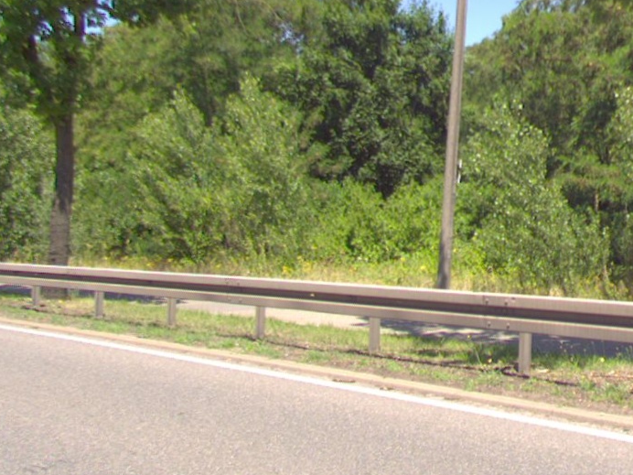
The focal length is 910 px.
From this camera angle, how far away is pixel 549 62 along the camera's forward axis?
25555mm

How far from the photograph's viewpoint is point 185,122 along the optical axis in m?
28.6

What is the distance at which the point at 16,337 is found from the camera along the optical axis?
41.2 feet

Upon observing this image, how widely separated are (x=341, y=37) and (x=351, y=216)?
24.3 ft

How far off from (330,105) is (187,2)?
644 inches

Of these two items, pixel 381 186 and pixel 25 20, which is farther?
pixel 381 186

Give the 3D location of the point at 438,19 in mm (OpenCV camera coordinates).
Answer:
(4618, -8065, 34383)

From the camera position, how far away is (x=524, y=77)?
96.4 ft

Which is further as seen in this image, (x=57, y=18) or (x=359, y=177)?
(x=359, y=177)

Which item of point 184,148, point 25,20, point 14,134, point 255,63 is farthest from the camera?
point 255,63

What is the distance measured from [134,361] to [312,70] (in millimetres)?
23600

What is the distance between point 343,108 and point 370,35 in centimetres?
312

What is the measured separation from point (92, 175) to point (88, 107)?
22.2 metres

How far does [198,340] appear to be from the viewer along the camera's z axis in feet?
36.0

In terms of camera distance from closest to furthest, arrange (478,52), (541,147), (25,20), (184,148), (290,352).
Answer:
(290,352) < (25,20) < (541,147) < (184,148) < (478,52)

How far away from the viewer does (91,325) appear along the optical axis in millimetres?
12873

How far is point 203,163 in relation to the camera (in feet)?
94.8

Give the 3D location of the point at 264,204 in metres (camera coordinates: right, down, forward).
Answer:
(-1.44, -0.97, 28.54)

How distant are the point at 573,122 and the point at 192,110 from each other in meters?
11.6

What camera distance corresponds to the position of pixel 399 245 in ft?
82.1

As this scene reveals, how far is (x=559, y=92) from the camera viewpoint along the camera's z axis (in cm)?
2493

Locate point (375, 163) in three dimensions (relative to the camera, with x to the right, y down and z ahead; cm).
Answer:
(212, -253, 3230)

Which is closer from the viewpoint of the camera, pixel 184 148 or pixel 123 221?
pixel 184 148
